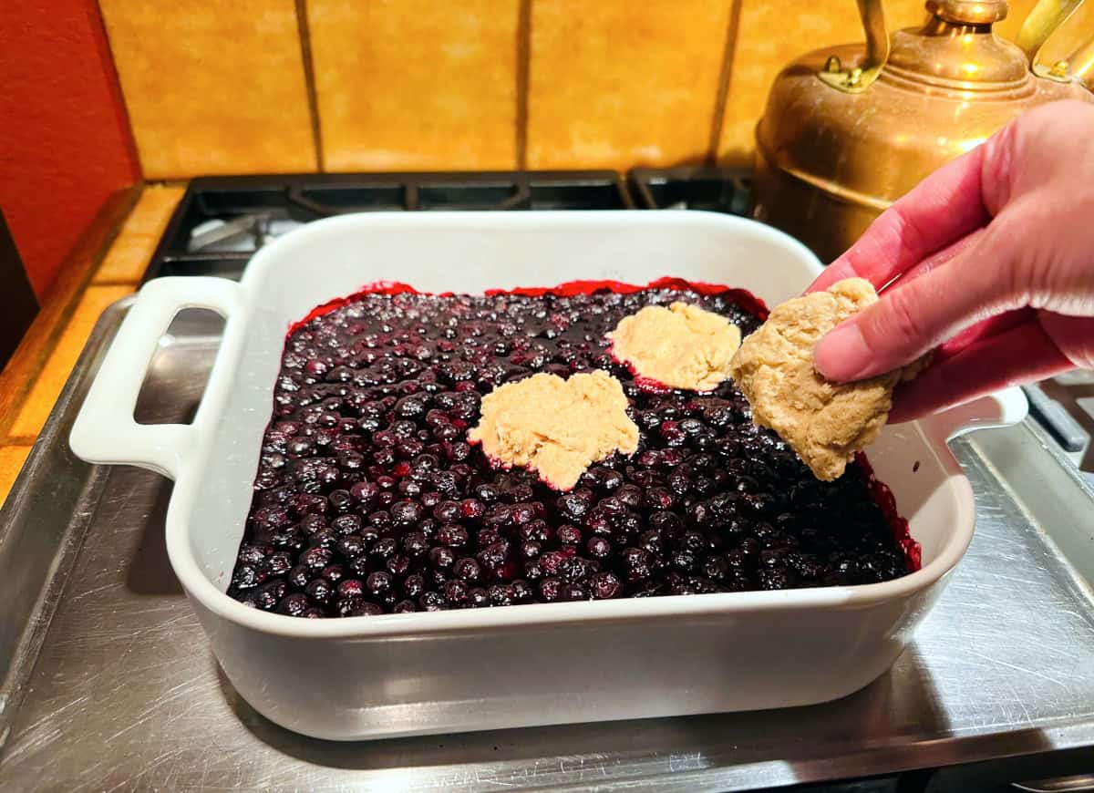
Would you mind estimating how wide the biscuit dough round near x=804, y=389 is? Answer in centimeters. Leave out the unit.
5.4
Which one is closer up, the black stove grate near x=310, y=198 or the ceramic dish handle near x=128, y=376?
ceramic dish handle
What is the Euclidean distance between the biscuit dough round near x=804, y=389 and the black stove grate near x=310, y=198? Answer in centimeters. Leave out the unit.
27.3
